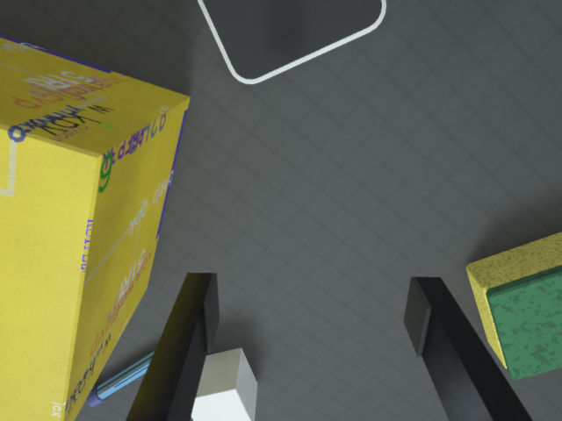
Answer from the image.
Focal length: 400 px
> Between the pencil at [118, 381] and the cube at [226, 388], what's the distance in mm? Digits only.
73
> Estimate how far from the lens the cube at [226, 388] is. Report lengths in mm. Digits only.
213
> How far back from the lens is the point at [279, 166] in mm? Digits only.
192
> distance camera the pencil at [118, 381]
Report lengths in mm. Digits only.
239
